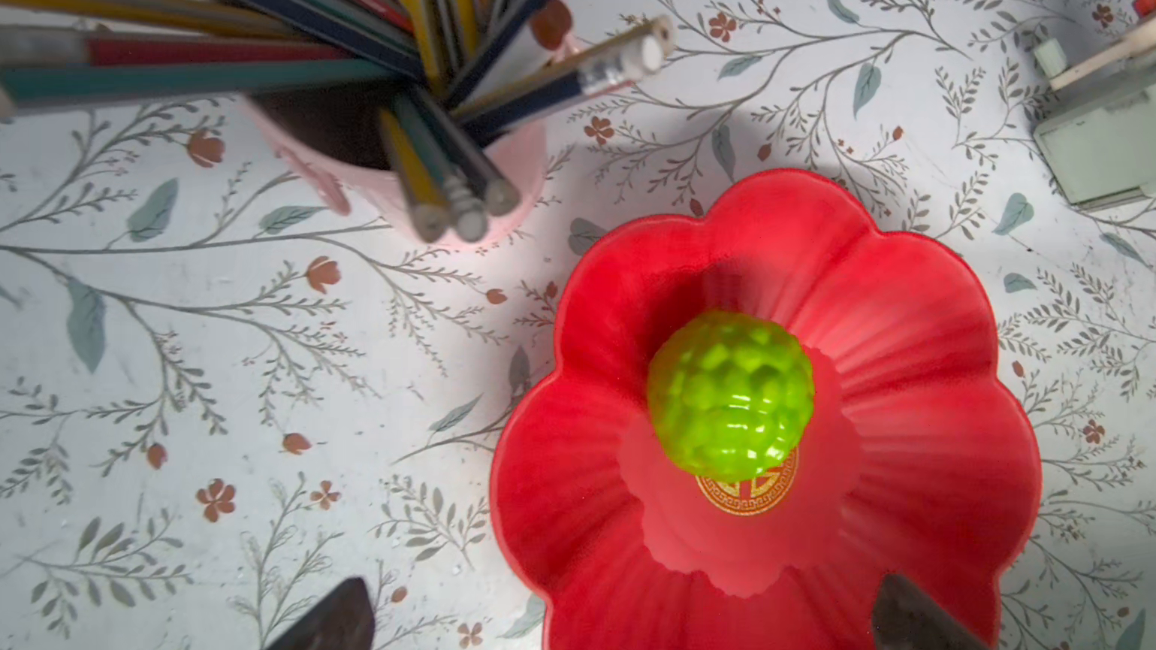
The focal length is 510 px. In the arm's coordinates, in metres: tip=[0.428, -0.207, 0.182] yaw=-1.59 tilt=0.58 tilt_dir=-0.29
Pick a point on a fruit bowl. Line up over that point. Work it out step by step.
Fruit bowl: at (706, 586)
Going straight down, the gripper lands at: (562, 465)
Error right in the picture ≈ 0.075 m
Error up in the picture ≈ -0.064 m
Picture right, in the arm's axes = (cos(yaw), sin(yaw)) = (cos(-1.59), sin(-1.59)) = (-0.019, -1.000)
Picture up, in the arm's axes = (-sin(yaw), cos(yaw)) = (1.000, -0.019)
Move = error right × picture right + error up × picture up = 0.075 × (-0.019, -1.000) + (-0.064) × (1.000, -0.019) = (-0.065, -0.074) m
New position = tip + move = (0.428, -0.207) + (-0.065, -0.074) = (0.363, -0.281) m
Distance to move = √((-0.065)² + (-0.074)²) = 0.098 m
Lined up already (within 0.02 m)? 0.098 ≥ 0.02, so no
